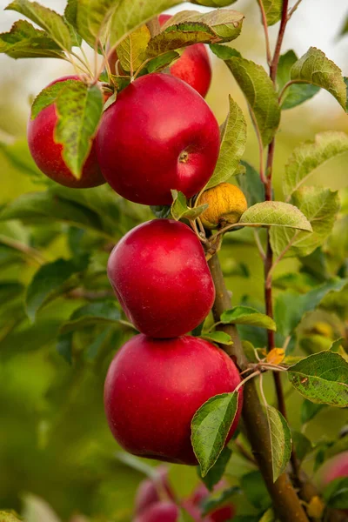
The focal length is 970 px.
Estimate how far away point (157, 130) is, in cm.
52.4
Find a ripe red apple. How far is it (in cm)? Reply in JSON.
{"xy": [165, 393], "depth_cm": 56.3}
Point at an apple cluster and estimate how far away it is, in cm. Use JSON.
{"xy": [157, 253], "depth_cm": 54.8}
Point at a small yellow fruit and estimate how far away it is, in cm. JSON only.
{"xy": [223, 205], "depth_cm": 57.1}
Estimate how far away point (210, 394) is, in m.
0.567
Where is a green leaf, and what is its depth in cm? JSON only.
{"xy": [196, 30], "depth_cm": 53.0}
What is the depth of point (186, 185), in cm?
54.6
